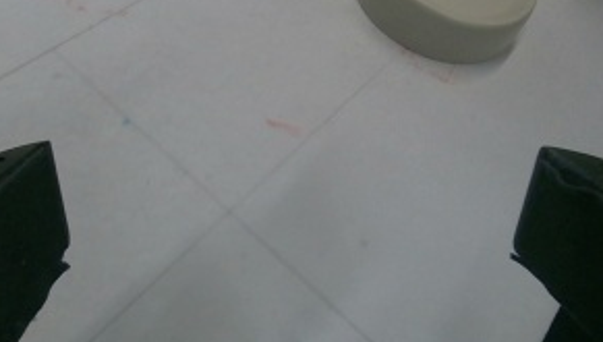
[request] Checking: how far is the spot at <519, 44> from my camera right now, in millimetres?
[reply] Around 236mm
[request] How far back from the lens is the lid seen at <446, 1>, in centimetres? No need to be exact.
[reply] Around 20cm
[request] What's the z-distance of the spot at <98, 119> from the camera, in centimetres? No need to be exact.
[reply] Around 16cm
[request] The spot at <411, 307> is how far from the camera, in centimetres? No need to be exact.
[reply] Around 15cm
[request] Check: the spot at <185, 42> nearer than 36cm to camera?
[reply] Yes
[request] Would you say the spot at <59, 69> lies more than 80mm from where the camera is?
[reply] Yes
